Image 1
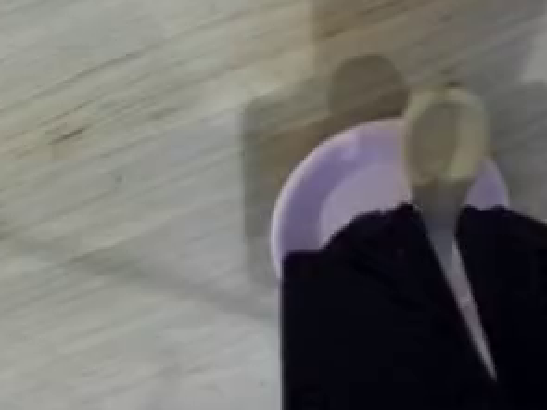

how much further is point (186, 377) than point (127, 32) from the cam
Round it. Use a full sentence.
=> The depth gap between point (127, 32) and the farther point (186, 377) is 5 centimetres.
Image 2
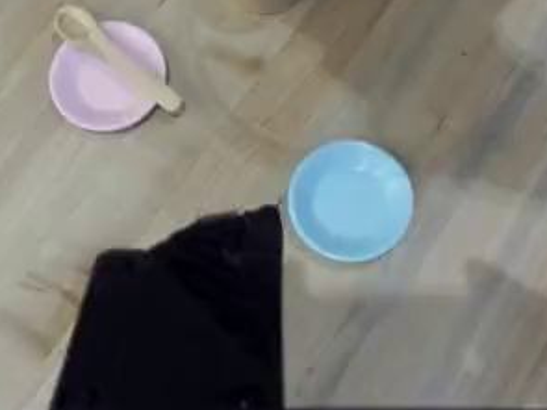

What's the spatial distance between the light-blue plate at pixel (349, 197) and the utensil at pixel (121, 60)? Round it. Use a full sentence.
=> Taking depth into account, the light-blue plate at pixel (349, 197) and the utensil at pixel (121, 60) are 18 centimetres apart.
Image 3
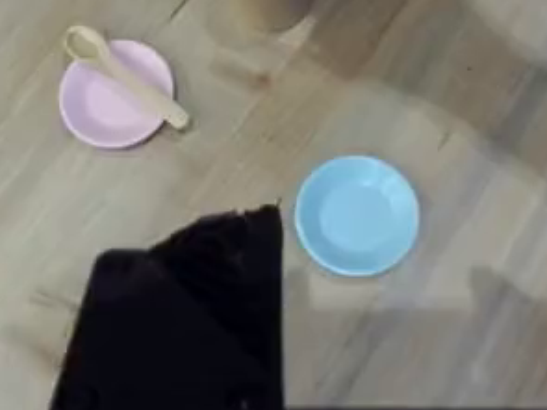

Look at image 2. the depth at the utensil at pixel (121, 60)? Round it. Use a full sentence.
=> The camera depth at the utensil at pixel (121, 60) is 45 centimetres.
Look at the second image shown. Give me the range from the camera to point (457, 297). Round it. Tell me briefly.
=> Measured from the camera, point (457, 297) is 42 centimetres away.
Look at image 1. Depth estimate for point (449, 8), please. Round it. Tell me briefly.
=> Looking through the camera, point (449, 8) is about 20 centimetres away.
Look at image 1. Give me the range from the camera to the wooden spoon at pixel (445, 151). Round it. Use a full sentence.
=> The depth of the wooden spoon at pixel (445, 151) is 20 centimetres.
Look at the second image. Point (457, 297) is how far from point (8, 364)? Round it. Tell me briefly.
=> The distance separating point (8, 364) and point (457, 297) is roughly 28 centimetres.
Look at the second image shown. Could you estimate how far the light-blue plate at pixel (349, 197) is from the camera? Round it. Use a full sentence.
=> From the lens, the light-blue plate at pixel (349, 197) is about 43 centimetres away.
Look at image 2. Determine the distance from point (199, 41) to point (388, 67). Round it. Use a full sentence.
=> In the real scene, point (199, 41) and point (388, 67) are separated by 13 centimetres, point to point.
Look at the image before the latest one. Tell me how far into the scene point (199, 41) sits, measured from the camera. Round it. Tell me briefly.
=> The z-distance from the camera to point (199, 41) is 47 centimetres.
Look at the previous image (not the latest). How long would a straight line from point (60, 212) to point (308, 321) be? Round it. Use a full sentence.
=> The real-world distance between point (60, 212) and point (308, 321) is approximately 18 centimetres.
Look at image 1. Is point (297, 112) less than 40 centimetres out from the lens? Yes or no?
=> yes
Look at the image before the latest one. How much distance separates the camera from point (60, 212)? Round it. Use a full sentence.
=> From where the picture was taken, point (60, 212) is about 45 centimetres away.
